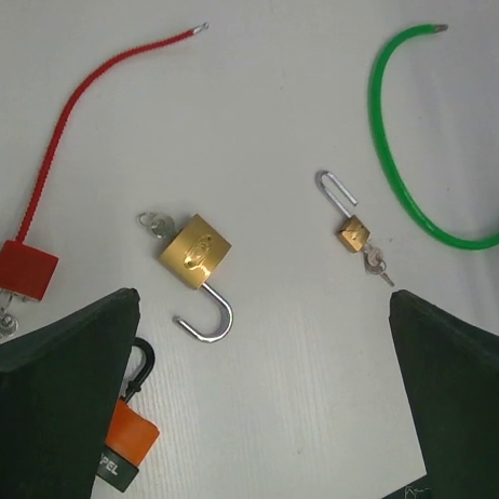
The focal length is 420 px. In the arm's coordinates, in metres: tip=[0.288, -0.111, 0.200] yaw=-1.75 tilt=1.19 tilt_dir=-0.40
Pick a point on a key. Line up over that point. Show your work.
Key: at (4, 325)
Going straight down, the gripper lands at: (140, 328)
Gap right in the picture ≈ -0.087 m
Gap up in the picture ≈ -0.002 m
Picture right, in the arm's axes = (cos(yaw), sin(yaw)) = (cos(-1.75), sin(-1.75)) = (-0.178, -0.984)
Picture up, in the arm's axes = (-sin(yaw), cos(yaw)) = (0.984, -0.178)
Move = gap right × picture right + gap up × picture up = -0.087 × (-0.178, -0.984) + (-0.002) × (0.984, -0.178) = (0.014, 0.086) m
New position = tip + move = (0.288, -0.111) + (0.014, 0.086) = (0.302, -0.025) m
Distance to move = √(0.014² + 0.086²) = 0.087 m
Lined up before the move (within 0.02 m)? 0.087 ≥ 0.02, so no
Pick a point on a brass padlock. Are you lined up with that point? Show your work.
Brass padlock: at (194, 253)
Going straight down, the gripper lands at: (140, 328)
Gap right in the picture ≈ 0.032 m
Gap up in the picture ≈ 0.057 m
Picture right, in the arm's axes = (cos(yaw), sin(yaw)) = (cos(-1.75), sin(-1.75)) = (-0.178, -0.984)
Picture up, in the arm's axes = (-sin(yaw), cos(yaw)) = (0.984, -0.178)
Move = gap right × picture right + gap up × picture up = 0.032 × (-0.178, -0.984) + 0.057 × (0.984, -0.178) = (0.050, -0.042) m
New position = tip + move = (0.288, -0.111) + (0.050, -0.042) = (0.338, -0.153) m
Distance to move = √(0.050² + (-0.042)²) = 0.065 m
Lined up (within 0.02 m)? 0.065 ≥ 0.02, so no
